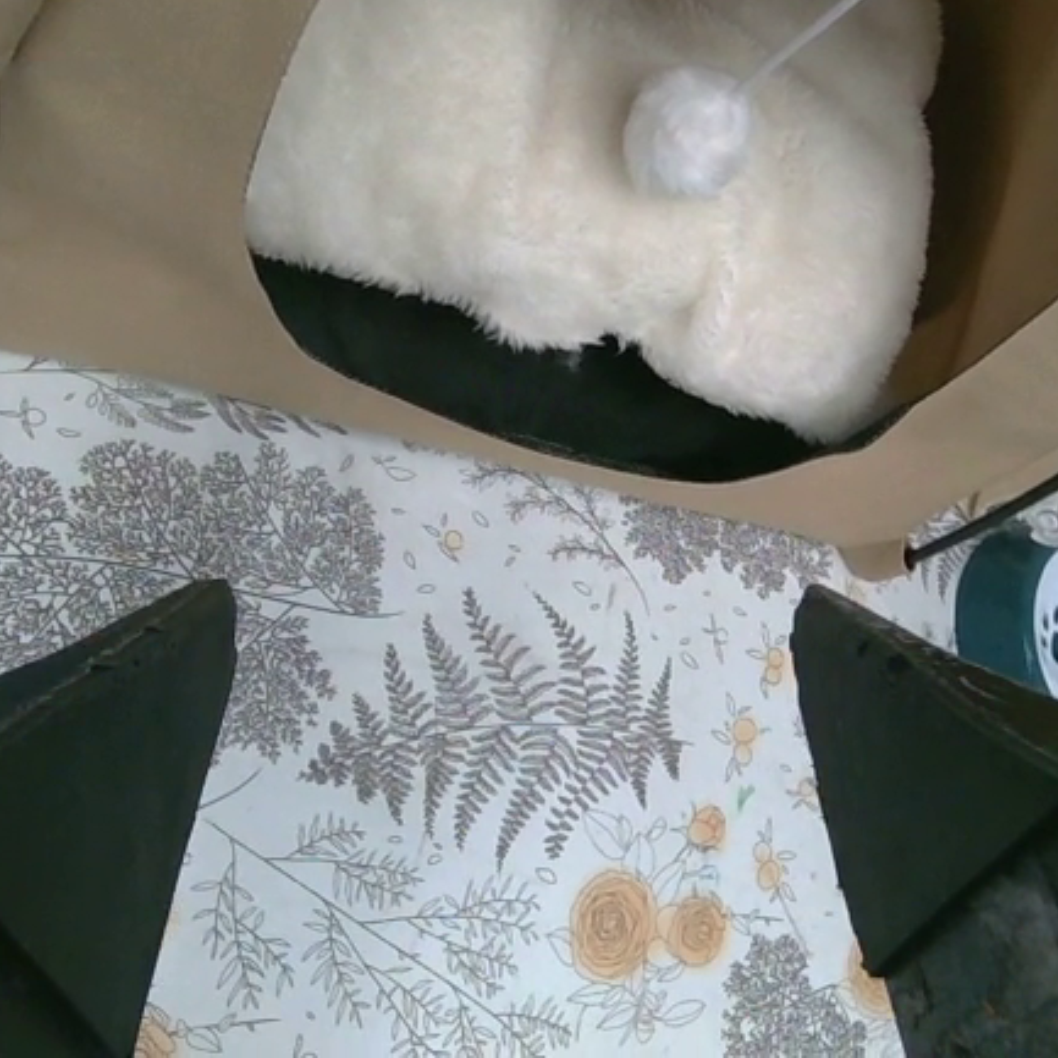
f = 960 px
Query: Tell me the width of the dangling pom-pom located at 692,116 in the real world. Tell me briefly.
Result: I'd say 3.6 cm.
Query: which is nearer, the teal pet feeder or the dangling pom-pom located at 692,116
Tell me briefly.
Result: The dangling pom-pom is closest.
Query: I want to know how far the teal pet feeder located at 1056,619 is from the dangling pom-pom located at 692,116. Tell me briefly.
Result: Close to 37.0 cm.
